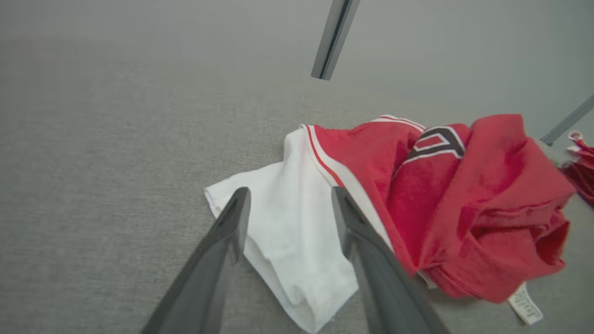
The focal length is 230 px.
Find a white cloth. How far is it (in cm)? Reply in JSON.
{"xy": [293, 253], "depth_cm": 14.1}
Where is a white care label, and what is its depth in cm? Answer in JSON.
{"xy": [522, 304], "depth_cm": 17.6}
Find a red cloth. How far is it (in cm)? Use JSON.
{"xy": [469, 191], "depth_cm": 14.2}
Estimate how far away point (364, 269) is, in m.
0.071
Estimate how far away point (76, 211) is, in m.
0.137
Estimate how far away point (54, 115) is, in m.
0.185
